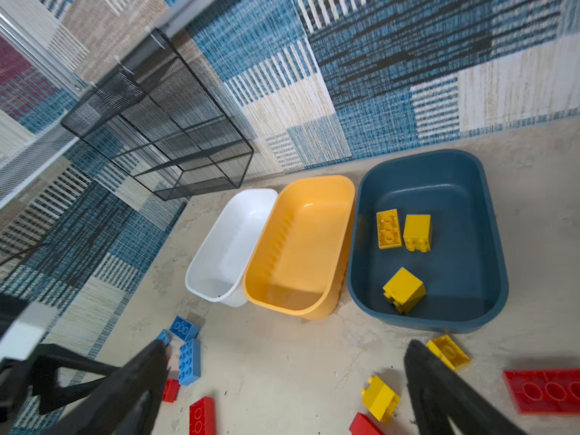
With respect to the image's vertical axis, is the loose yellow brick near [449, 352] displaced down or up from the teal tub near [462, 264]?
down
Is the loose yellow brick near [449, 352] to the left of the parallel jaws? Reply YES or NO.
NO.
State which way the teal tub near [462, 264] must move sideways for it to be horizontally centred in the photo.
left
Would the fingertips end up beyond the teal tub near [462, 264] if the gripper moved forward exactly 20 inches? Reply YES or NO.
YES.
